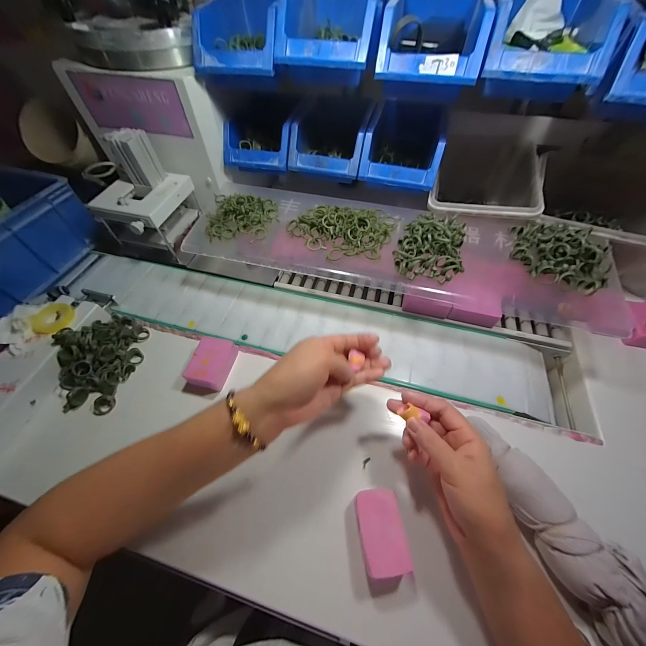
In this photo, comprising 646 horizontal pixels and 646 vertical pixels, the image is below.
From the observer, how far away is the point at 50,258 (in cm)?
49.9

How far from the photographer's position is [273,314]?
17.74 inches

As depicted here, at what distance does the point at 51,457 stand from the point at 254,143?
60.7cm

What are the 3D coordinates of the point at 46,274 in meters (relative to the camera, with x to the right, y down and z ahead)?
(-0.511, -0.090, 0.502)

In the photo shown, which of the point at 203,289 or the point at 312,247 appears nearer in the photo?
the point at 312,247

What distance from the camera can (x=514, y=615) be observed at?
21.0 centimetres

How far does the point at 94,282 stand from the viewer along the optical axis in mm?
490

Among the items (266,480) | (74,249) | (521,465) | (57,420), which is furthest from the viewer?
(74,249)

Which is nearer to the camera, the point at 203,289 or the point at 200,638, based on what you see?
the point at 200,638

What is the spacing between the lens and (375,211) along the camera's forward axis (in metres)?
0.434

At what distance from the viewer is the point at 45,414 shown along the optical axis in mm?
379

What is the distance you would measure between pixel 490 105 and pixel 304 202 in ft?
1.195

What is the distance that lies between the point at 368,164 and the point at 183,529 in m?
0.545

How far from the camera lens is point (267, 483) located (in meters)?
0.333

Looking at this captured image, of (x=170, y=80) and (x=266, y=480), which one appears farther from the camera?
(x=170, y=80)

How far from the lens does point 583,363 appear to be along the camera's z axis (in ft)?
1.337

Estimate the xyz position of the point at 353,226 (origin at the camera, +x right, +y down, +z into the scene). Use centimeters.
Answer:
(4.3, -13.8, 38.7)

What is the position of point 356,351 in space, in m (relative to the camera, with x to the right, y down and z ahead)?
(0.038, 0.032, 0.312)

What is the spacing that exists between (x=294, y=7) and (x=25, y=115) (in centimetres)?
56.0

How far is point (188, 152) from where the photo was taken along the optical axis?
48.6 centimetres

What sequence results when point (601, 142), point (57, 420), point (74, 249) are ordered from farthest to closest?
point (74, 249) > point (601, 142) > point (57, 420)

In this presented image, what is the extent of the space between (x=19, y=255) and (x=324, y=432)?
57.6 centimetres

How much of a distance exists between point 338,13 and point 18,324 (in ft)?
2.159
